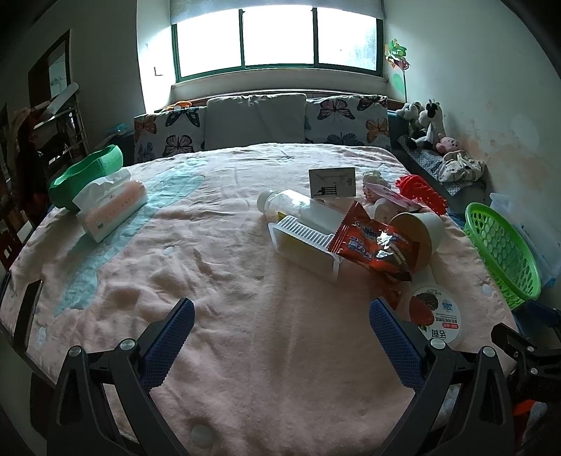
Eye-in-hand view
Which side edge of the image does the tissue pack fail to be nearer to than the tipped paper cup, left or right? Right.
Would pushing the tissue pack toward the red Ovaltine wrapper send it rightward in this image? Yes.
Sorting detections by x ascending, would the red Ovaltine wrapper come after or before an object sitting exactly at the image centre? After.
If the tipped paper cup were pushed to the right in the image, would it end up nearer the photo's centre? No.
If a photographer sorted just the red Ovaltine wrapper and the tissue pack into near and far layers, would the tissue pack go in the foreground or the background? The background.
